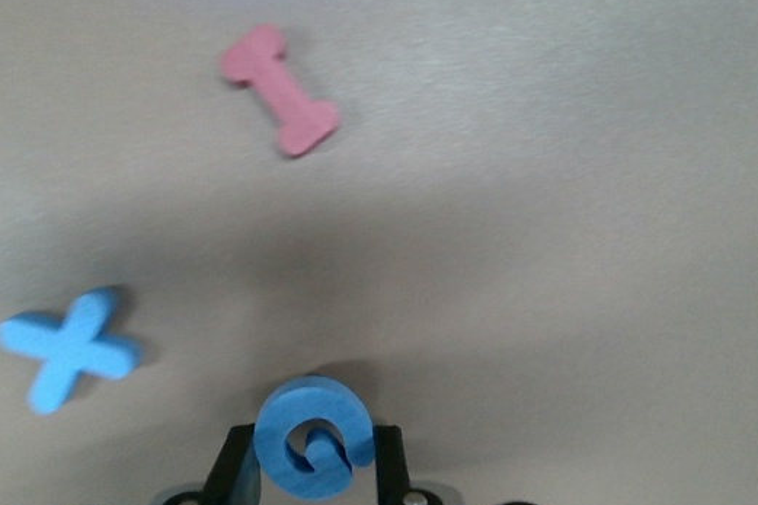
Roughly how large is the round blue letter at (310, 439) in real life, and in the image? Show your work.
Physical size ≈ 3.1 cm
Edge pixels: (271, 479), (355, 395)
Apparent size = sqrt((355 - 271)^2 + (479 - 395)^2) = 119 px
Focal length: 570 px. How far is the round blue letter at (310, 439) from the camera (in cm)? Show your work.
Distance from the camera = focal length * physical size / apparent size = 570 * 3.1 / 119 = 14.8 cm
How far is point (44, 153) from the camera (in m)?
0.152
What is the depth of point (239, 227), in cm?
15.4
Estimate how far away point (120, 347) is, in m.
0.154
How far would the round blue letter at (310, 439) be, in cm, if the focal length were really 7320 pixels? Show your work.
Distance from the camera = focal length * physical size / apparent size = 7320 * 3.1 / 119 = 190.7 cm
